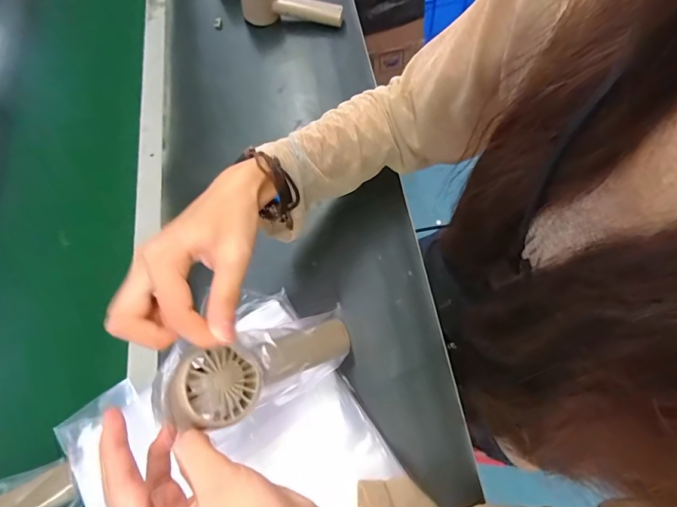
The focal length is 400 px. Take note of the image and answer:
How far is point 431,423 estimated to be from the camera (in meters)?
0.41

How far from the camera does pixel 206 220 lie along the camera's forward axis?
0.875 feet

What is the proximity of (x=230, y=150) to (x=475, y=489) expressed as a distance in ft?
1.56

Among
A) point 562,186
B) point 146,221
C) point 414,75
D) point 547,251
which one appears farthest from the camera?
point 146,221

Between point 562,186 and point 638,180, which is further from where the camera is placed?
point 562,186

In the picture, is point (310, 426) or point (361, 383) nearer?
point (310, 426)

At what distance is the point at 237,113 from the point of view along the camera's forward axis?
0.54 meters

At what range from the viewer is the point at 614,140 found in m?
0.20

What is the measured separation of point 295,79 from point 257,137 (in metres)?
0.11

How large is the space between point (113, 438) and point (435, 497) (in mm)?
274

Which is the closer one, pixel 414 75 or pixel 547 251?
pixel 547 251

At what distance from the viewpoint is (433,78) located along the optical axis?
0.35 meters

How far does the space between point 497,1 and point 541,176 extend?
13.1 centimetres

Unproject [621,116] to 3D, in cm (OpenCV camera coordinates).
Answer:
(13.9, -6.8, 18.6)

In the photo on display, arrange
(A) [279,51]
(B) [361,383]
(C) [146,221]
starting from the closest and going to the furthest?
(B) [361,383]
(C) [146,221]
(A) [279,51]

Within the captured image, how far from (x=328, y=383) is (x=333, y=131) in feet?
0.79

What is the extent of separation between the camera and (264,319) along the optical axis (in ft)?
1.46

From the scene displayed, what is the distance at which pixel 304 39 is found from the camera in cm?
60.6

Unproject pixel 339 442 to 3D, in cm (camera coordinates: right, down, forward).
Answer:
(0.2, 17.1, 37.4)

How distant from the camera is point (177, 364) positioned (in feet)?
0.83

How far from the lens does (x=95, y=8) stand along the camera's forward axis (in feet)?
2.29

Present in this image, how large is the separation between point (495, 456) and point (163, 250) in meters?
0.53

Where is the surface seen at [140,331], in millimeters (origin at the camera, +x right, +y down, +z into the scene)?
(-120, 47, 251)
